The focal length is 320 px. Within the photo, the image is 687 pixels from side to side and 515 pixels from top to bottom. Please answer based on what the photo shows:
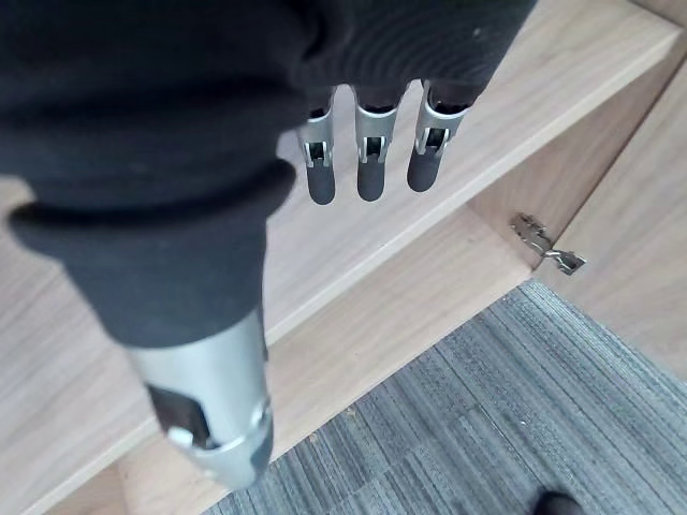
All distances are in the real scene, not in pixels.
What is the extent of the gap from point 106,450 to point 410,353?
441 millimetres

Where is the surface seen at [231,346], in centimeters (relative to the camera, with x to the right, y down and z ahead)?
(-2.9, 2.1, 9.0)

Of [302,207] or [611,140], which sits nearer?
[302,207]

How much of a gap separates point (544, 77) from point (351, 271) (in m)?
0.154

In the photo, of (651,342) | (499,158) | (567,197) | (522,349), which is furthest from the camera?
(522,349)

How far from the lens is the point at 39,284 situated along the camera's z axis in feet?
0.855

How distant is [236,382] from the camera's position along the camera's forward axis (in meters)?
0.098

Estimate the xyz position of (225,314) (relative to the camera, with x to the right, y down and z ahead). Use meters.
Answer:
(-0.028, 0.012, 0.083)

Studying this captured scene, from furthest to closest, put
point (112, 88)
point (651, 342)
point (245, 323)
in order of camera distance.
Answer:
point (651, 342) → point (245, 323) → point (112, 88)

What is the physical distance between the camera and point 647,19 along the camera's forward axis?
0.576ft

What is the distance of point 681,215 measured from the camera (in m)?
0.271

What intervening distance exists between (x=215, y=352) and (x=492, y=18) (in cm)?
9.6

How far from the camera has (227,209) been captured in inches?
2.45

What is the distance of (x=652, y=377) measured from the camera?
1.611 feet

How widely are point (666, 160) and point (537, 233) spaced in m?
0.202

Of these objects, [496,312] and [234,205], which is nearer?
[234,205]

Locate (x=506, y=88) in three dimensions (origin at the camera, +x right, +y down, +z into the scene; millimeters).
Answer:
(99, -104, 187)

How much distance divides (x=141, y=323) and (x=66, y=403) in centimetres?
20.3

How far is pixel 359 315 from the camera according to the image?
0.595 m

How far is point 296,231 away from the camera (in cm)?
20.0

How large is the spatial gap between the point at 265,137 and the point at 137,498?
0.774m

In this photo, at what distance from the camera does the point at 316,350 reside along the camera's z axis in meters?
0.597

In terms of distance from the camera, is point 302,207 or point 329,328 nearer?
point 302,207
